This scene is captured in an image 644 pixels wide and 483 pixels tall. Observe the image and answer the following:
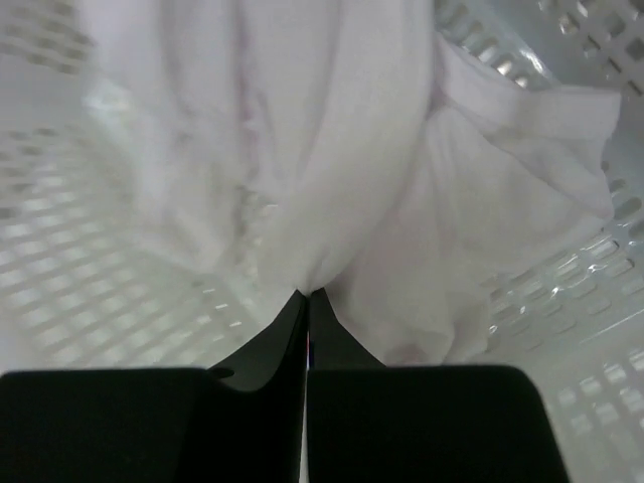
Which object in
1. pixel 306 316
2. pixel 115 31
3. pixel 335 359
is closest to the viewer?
pixel 335 359

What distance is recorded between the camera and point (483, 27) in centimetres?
15.9

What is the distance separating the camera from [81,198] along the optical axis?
0.687 ft

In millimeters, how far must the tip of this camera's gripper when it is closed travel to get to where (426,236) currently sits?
54

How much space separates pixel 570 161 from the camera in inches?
5.87

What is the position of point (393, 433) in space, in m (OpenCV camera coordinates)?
(0.005, 0.015, 0.030)

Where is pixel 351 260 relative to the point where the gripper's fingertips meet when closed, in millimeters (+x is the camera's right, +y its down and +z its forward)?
(16, -13, 6)

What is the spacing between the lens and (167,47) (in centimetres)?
17.4

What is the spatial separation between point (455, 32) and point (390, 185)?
7.5cm

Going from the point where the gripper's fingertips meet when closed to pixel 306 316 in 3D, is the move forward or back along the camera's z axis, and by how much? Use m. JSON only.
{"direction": "back", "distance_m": 0.033}

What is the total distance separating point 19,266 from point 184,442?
20.1 centimetres

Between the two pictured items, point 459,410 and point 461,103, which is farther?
point 461,103

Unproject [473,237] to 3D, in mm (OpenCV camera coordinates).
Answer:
(62, -3, 164)

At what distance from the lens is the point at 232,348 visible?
0.682 feet

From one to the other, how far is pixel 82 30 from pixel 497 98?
205 mm

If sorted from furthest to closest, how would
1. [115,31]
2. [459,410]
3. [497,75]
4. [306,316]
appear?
[115,31] → [497,75] → [306,316] → [459,410]

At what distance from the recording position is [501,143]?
0.155 m

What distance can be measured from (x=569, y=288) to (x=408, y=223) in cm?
8.0

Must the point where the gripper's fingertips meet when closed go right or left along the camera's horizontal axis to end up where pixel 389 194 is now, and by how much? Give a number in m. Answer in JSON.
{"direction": "right", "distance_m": 0.031}

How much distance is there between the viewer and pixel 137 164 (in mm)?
208

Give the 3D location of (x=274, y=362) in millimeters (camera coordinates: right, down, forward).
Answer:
(-10, 24, 81)

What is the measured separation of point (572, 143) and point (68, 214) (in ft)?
0.770

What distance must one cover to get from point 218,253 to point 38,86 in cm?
13.2

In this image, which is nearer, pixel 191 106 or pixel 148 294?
pixel 191 106

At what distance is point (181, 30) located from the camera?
17.2 centimetres

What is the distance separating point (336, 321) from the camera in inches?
4.28
